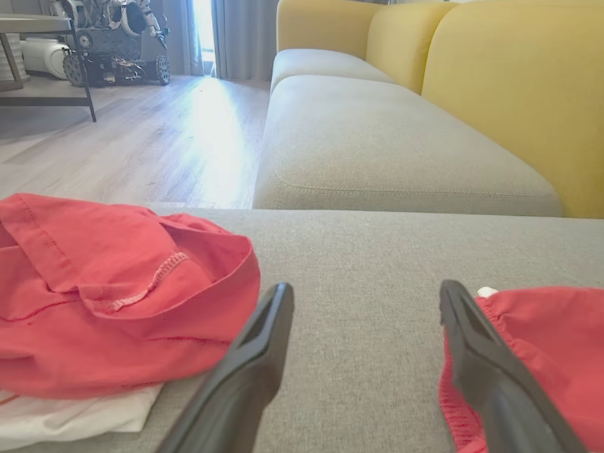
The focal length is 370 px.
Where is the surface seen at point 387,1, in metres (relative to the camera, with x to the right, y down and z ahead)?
(0.775, -2.026, 3.405)

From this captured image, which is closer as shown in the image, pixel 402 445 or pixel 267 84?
pixel 402 445

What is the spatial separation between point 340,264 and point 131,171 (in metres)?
1.43

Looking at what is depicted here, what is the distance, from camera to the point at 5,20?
1661 mm

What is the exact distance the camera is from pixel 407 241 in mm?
363

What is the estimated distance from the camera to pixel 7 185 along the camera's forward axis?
4.593ft

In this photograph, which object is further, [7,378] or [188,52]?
[188,52]

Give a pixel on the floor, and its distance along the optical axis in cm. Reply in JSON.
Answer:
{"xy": [212, 130], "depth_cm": 211.9}

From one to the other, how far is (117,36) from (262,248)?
3.32 metres

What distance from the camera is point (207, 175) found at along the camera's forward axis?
1.57 metres

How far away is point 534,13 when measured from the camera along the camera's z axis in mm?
854

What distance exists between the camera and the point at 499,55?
96.6 centimetres

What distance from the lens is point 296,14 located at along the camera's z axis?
2.72 m

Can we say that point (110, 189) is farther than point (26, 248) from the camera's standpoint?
Yes

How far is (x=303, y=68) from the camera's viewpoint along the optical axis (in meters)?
1.79

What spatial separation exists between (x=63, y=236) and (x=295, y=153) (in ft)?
1.54

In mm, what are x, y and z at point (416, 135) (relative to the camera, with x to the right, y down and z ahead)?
(240, -191, 768)

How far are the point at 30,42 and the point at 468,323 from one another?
3.81 meters
